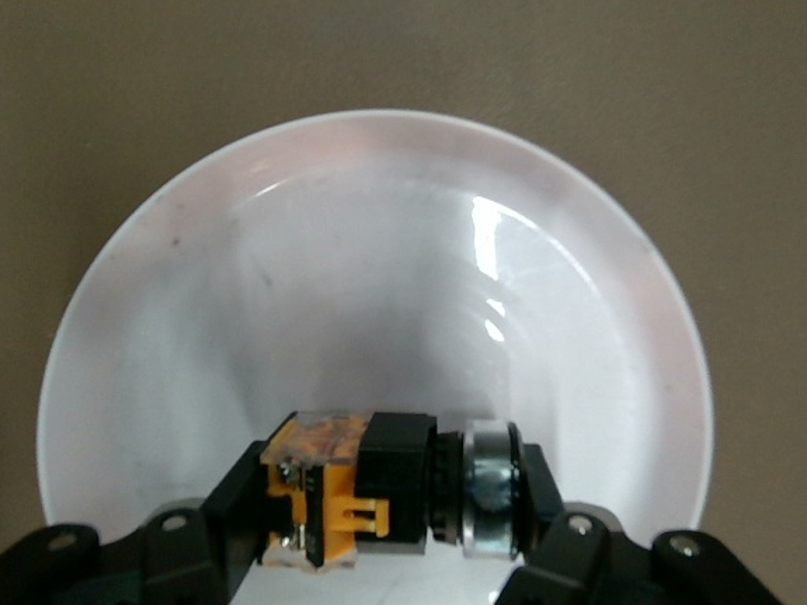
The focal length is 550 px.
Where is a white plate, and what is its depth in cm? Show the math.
Pixel: (358, 260)
Edges: (61, 325), (694, 326)
Apparent size = sqrt((694 - 61)^2 + (326 - 325)^2) = 633 px
Real size ≈ 17.1 cm
Distance = focal length * real size / apparent size = 550 * 17.1 / 633 = 14.9 cm
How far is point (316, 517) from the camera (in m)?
0.126
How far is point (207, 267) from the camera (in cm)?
15.7
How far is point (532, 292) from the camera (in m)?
0.163
